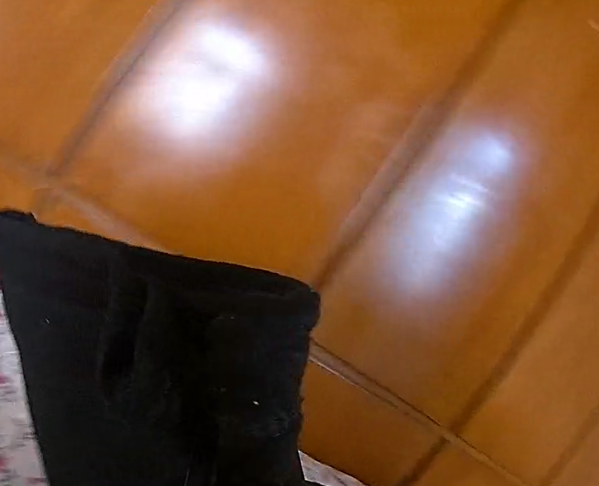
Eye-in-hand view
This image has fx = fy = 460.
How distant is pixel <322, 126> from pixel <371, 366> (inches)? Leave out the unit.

15

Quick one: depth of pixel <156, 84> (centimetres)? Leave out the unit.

56

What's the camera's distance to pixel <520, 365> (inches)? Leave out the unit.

30

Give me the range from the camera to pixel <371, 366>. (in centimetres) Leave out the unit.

70

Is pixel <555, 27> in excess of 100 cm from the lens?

No.

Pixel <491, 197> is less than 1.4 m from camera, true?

Yes.

